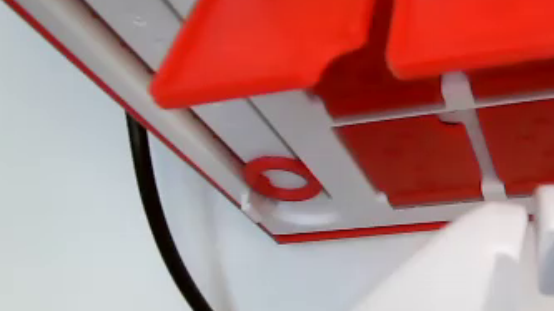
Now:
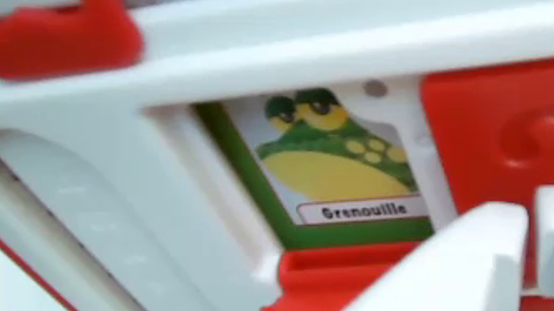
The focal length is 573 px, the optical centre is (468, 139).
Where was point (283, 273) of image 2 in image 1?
out of view
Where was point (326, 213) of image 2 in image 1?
out of view
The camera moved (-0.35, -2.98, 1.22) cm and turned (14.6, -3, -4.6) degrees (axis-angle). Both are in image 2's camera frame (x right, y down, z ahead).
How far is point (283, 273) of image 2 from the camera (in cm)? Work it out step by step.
In image 1: out of view, so can't triangulate
Estimated depth ≈ 8.8 cm
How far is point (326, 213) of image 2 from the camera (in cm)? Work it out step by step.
In image 1: out of view, so can't triangulate
Estimated depth ≈ 8.8 cm
